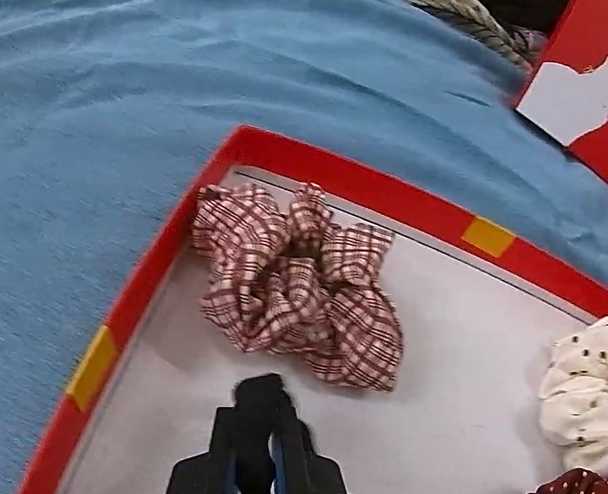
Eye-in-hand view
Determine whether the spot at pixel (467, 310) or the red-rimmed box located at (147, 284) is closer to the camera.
the red-rimmed box located at (147, 284)

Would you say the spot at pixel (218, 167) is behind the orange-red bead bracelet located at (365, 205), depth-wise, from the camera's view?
not in view

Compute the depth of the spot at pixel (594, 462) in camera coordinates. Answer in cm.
~14.4 cm

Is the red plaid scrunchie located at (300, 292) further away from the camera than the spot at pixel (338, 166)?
no

